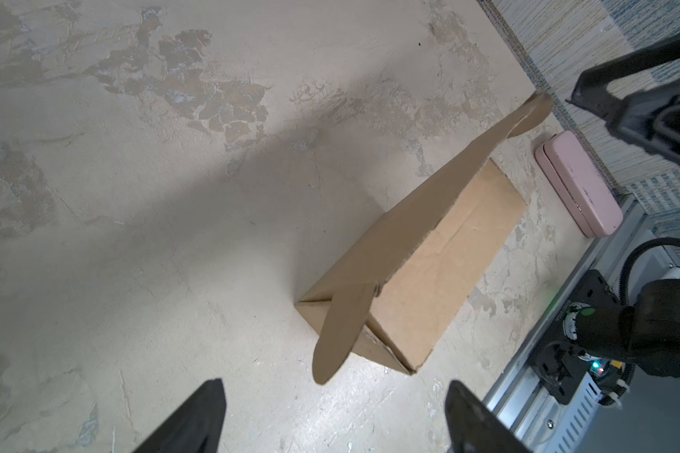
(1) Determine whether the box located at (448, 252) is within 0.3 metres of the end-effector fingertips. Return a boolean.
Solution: true
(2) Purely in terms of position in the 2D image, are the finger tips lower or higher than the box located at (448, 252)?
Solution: lower
